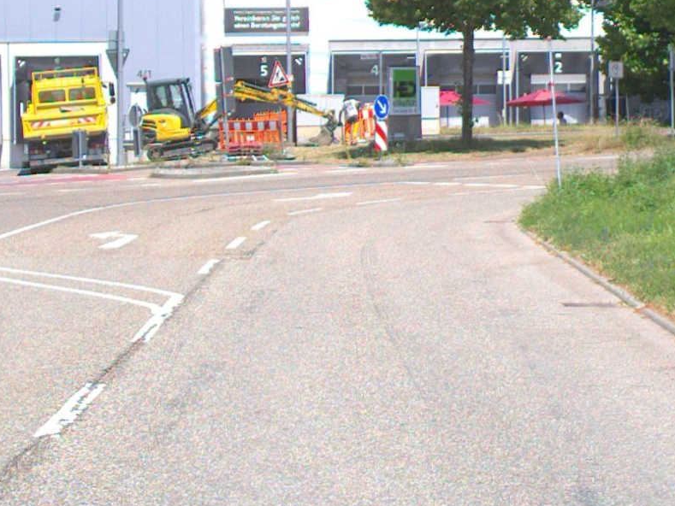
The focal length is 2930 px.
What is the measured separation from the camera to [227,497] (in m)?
11.7

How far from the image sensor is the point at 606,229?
113 ft

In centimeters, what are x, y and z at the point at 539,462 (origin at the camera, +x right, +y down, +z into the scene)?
(90, 92, 1305)

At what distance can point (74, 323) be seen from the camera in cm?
2169

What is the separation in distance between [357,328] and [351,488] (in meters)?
9.16

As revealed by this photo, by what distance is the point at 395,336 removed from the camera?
20383 millimetres

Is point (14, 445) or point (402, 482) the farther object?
point (14, 445)

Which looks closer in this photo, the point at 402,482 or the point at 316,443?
the point at 402,482

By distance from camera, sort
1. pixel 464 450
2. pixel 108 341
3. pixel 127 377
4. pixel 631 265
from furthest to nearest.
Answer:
pixel 631 265 → pixel 108 341 → pixel 127 377 → pixel 464 450

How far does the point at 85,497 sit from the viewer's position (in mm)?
11872

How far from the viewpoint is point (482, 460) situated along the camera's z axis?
517 inches

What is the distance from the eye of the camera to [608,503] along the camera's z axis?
11.7 metres

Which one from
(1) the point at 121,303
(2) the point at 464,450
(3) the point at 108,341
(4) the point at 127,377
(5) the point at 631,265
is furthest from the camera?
(5) the point at 631,265

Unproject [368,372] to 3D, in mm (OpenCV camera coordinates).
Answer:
(185, 712, 17690)

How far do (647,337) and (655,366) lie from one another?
2.38 meters

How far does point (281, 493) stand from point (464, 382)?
5317 mm

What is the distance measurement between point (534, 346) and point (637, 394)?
3.27m

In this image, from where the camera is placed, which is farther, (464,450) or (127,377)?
(127,377)

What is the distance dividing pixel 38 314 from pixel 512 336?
4183mm

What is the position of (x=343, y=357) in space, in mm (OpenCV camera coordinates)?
(37, 663, 18720)

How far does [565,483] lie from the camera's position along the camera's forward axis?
12.3 m

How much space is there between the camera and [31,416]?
14.9m

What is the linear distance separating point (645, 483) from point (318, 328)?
893 centimetres
